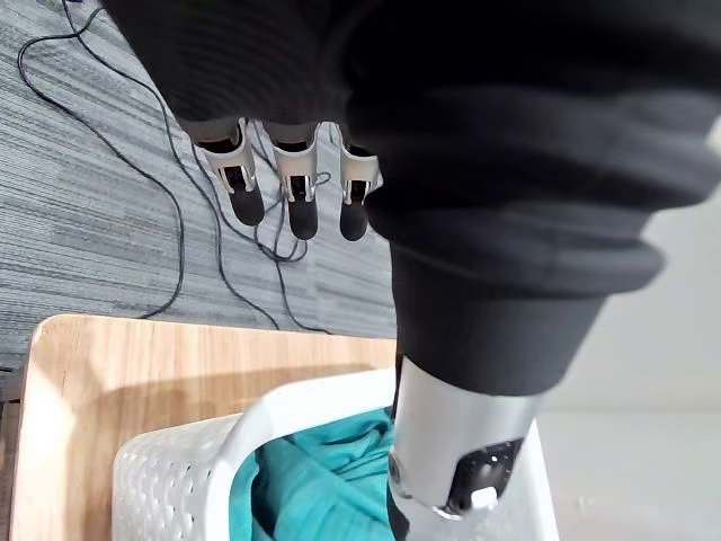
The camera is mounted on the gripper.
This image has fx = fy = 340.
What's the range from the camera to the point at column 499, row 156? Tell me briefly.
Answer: Estimated at 1.9 in.
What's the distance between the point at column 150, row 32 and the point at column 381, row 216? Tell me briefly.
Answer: Somewhere around 2.1 in.
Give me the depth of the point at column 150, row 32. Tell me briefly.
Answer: That's 2.4 in.
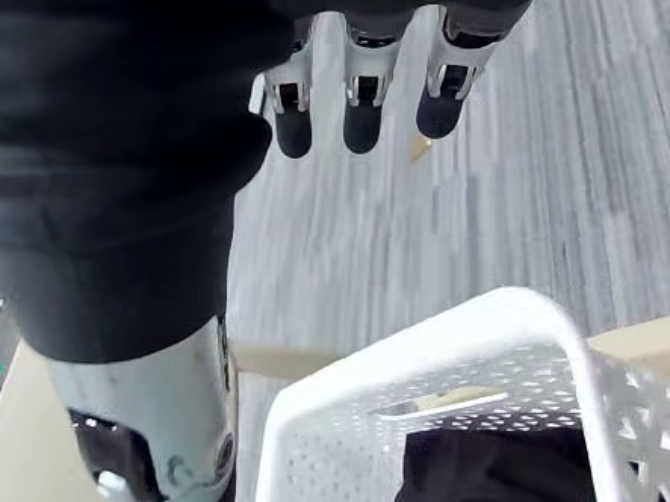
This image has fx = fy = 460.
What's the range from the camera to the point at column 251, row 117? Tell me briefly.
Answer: Estimated at 2.5 in.
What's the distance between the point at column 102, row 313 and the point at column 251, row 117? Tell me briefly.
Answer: Somewhere around 1.3 in.
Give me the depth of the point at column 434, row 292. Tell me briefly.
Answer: That's 41.0 in.
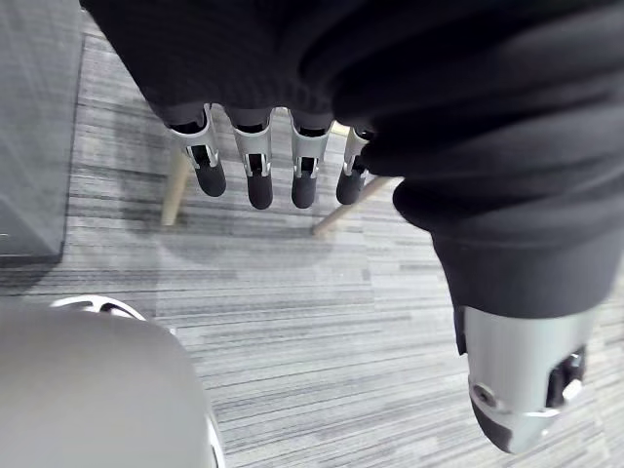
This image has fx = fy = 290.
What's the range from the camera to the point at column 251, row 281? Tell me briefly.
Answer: Estimated at 23.3 in.
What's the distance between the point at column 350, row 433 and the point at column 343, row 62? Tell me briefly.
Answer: Somewhere around 27.4 in.
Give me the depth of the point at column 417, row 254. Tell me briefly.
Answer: That's 31.3 in.
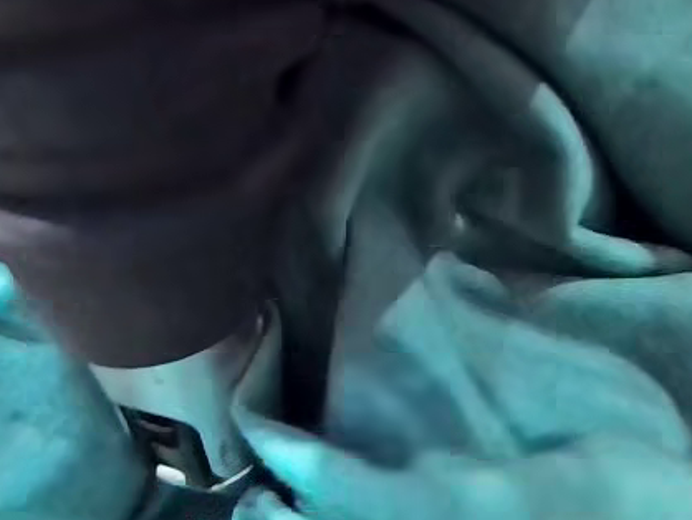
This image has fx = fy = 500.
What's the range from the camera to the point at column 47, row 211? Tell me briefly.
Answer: Estimated at 2.3 in.
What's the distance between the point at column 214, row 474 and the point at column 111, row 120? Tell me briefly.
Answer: Somewhere around 2.3 in.
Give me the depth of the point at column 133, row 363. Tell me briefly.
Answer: That's 2.9 in.
